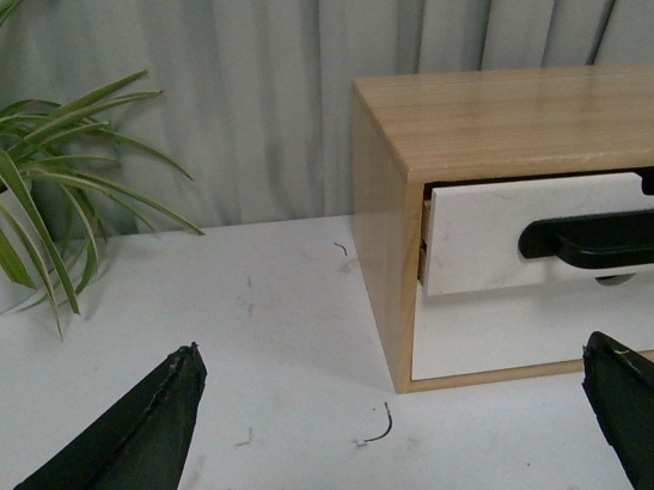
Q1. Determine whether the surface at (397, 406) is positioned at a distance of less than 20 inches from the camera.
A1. yes

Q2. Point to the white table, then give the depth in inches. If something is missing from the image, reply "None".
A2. (277, 326), 19.2 inches

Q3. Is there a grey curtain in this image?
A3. yes

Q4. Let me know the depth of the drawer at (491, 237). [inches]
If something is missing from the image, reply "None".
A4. 12.1 inches

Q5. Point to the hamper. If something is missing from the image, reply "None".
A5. None

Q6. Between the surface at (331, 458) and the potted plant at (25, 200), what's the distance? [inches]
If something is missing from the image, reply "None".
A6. 14.3 inches

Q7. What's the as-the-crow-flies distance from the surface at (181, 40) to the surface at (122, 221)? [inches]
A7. 10.0 inches

